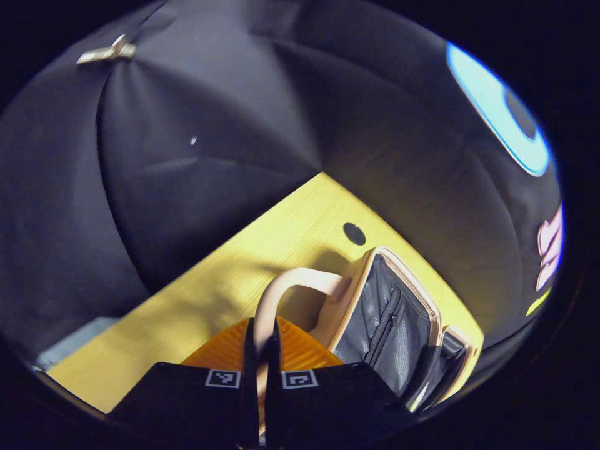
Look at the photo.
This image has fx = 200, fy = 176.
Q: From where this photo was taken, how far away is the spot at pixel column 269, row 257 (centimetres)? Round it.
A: I'd estimate 25 centimetres.
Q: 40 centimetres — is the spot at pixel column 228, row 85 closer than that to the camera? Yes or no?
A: yes
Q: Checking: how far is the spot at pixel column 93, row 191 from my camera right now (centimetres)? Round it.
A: 21 centimetres, roughly.
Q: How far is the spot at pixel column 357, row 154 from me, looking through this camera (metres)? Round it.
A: Its depth is about 0.33 metres.
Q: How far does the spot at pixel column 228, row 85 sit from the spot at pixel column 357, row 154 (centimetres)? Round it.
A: ~26 centimetres
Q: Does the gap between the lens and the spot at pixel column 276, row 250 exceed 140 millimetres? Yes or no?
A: yes
